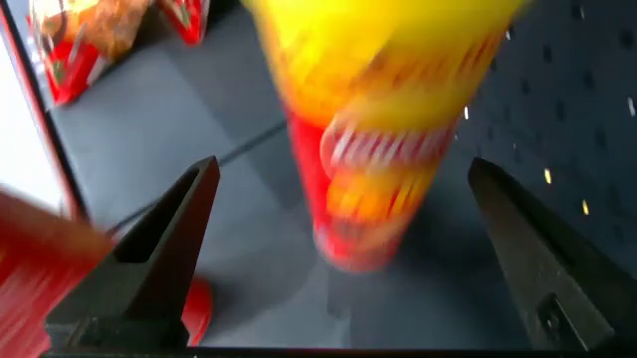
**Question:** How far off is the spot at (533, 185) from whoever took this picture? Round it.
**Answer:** Somewhere near 9in.

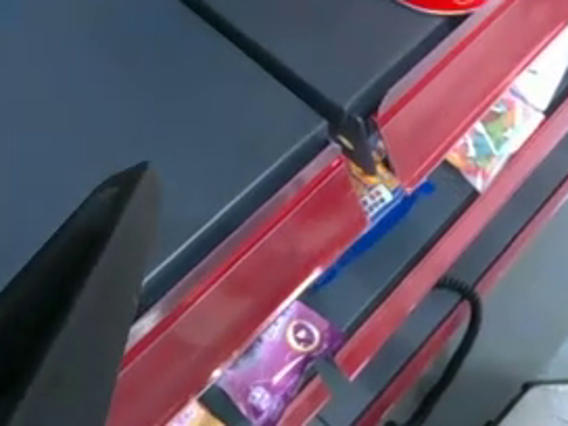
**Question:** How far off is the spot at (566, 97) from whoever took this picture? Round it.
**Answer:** Somewhere near 29in.

